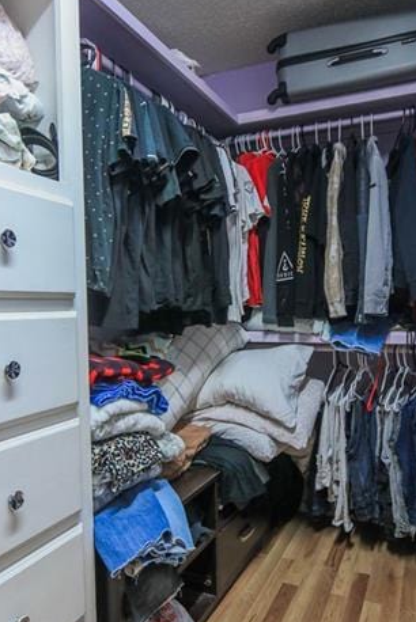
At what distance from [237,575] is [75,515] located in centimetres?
106

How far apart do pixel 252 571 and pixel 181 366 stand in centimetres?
91

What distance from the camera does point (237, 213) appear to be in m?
2.15

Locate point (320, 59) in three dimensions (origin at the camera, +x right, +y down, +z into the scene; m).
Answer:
(0.50, -1.12, 2.02)

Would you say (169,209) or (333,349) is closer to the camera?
(169,209)

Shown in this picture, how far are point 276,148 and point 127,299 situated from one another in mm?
1452

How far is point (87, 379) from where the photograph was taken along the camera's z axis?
3.77 feet

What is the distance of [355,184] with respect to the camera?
2024 millimetres

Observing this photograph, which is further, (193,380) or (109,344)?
(193,380)

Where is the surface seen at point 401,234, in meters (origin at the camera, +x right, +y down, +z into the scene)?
(0.82, -0.32, 1.90)

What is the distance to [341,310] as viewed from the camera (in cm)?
201

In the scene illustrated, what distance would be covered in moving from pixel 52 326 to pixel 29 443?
9.9 inches

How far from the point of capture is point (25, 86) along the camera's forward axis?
3.57 ft

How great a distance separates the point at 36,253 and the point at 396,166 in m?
1.66

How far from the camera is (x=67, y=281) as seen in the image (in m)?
1.08

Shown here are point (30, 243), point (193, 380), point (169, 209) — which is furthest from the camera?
point (193, 380)

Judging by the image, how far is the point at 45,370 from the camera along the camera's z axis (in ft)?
3.33

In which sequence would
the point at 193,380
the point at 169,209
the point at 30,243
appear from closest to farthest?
the point at 30,243 < the point at 169,209 < the point at 193,380

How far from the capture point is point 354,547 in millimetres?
2064

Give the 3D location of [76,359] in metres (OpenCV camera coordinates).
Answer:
(-0.31, 0.12, 1.11)

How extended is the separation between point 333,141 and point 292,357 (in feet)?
3.68

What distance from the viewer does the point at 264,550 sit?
2073mm

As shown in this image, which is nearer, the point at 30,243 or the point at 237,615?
the point at 30,243
